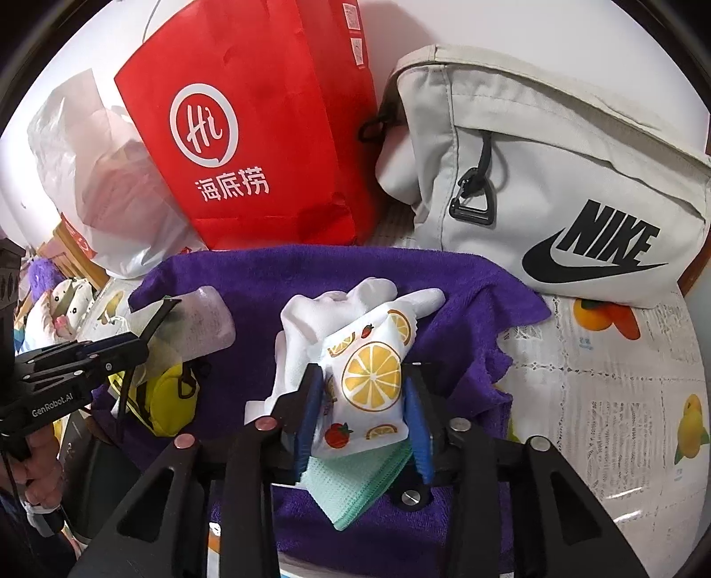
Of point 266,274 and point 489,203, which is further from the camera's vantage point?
point 266,274

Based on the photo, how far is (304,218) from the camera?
227 millimetres

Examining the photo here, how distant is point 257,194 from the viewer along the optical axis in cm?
21.7

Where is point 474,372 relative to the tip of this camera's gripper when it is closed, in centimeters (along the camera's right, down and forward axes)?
(5.8, 0.0, 0.3)

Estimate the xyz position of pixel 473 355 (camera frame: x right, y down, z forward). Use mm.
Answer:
(63, 30, 143)

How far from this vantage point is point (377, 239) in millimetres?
267

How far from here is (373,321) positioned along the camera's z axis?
0.123 meters

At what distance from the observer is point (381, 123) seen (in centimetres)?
21.4

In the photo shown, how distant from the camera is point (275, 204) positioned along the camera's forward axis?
222 mm

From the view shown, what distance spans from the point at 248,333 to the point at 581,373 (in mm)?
271

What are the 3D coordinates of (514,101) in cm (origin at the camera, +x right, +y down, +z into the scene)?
(9.3, -12.2, 11.2)

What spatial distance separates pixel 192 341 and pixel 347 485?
0.160 metres

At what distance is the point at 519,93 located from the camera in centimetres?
10.8

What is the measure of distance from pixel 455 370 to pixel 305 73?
0.680ft

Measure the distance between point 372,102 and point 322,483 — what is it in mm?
291

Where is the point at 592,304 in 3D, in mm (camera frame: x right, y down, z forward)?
(207, 1, 181)

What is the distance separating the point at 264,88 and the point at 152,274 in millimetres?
238

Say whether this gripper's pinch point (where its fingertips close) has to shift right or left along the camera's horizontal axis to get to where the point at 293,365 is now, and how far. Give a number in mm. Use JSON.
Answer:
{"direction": "left", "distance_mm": 34}

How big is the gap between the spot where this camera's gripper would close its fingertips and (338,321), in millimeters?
35

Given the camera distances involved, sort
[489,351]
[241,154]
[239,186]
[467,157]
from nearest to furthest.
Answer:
[489,351] < [467,157] < [241,154] < [239,186]

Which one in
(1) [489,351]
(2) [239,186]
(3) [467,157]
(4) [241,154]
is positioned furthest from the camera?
(2) [239,186]

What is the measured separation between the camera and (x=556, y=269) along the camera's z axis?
0.161m

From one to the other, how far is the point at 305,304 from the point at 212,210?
188mm

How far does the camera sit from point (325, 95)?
144 millimetres

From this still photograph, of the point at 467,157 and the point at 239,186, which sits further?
the point at 239,186

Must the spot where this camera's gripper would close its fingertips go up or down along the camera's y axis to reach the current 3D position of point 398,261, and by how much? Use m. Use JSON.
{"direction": "up", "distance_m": 0.067}

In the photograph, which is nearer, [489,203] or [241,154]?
[489,203]
